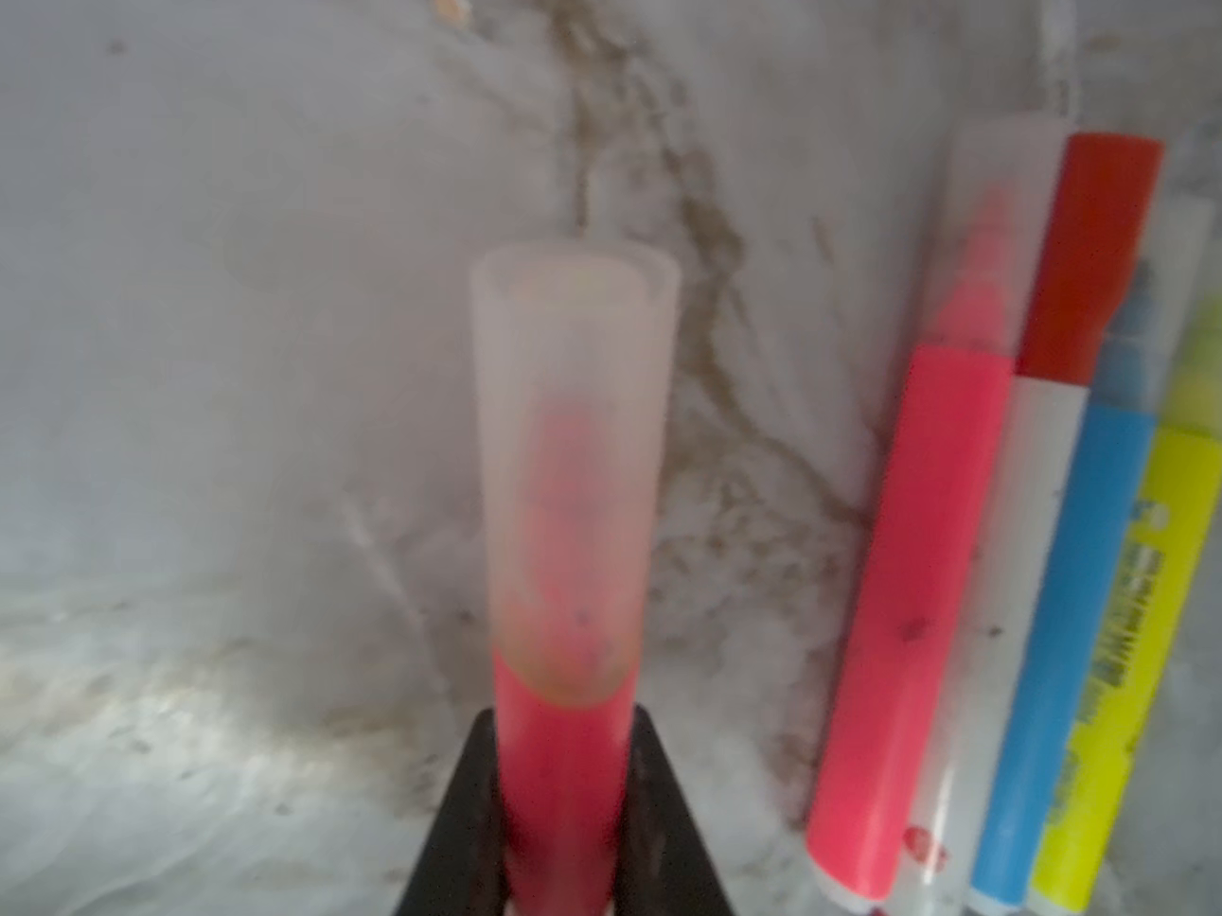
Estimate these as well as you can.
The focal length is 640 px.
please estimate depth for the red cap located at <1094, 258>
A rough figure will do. about 10 cm
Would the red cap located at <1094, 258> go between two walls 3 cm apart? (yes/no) yes
